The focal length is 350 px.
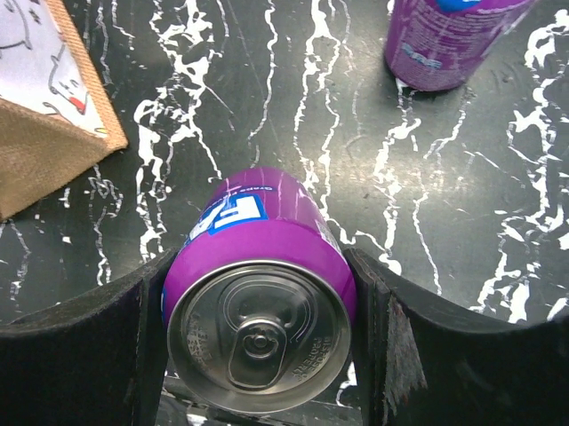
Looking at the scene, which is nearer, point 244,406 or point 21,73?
point 244,406

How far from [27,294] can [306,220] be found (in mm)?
285

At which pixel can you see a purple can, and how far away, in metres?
[267, 240], 0.107 metres

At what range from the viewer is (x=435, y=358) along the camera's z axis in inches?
2.68

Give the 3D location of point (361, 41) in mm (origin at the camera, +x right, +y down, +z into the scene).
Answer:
(55, -127, 252)

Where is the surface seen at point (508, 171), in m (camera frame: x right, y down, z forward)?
(0.151, -0.030, 0.234)

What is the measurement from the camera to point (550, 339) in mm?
43

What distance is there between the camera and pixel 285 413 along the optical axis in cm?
25.5

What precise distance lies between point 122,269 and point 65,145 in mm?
101

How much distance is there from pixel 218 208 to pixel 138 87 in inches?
7.67

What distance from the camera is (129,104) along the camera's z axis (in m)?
0.280

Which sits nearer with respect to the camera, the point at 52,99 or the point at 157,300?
the point at 157,300

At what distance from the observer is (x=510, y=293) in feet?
0.763

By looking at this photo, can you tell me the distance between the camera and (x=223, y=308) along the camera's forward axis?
10.2 cm

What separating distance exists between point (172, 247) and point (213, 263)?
0.182 metres

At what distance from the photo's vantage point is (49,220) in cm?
28.9

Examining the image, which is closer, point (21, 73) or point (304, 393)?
point (304, 393)

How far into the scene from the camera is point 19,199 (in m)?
0.276
